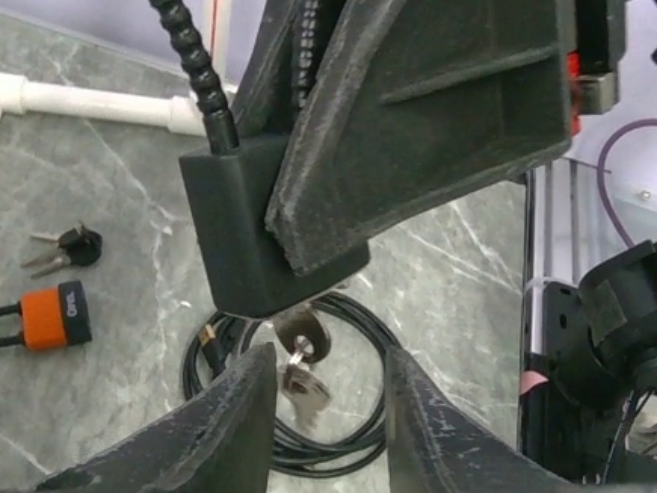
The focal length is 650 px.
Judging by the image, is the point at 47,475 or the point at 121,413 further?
the point at 121,413

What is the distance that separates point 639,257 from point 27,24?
61.7cm

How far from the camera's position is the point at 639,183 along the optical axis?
735 mm

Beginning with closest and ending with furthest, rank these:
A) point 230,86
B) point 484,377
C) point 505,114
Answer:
point 505,114, point 484,377, point 230,86

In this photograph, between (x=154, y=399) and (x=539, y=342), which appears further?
(x=539, y=342)

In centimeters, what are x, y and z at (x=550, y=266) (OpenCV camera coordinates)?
(21.6, 2.0, 62.4)

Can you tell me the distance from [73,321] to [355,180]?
392 mm

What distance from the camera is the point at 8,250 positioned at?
514 millimetres

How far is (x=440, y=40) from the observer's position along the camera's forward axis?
13.6 centimetres

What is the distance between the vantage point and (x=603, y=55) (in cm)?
15.5

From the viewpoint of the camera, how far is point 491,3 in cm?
14.5

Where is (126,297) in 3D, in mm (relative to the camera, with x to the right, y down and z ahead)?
(-156, 40, 509)

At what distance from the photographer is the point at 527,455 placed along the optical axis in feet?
1.61

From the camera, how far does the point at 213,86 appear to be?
4.54 inches

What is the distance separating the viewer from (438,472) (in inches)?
3.03

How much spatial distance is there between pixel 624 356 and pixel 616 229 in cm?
27.2

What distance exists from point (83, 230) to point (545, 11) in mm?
449

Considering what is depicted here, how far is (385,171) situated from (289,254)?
0.03m

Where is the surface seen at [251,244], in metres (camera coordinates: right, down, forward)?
(-0.013, 0.000, 0.117)

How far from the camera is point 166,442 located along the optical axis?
0.291ft

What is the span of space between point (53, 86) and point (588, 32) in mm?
549

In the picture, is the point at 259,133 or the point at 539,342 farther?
the point at 539,342

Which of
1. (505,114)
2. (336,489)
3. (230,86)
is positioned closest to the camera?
(505,114)
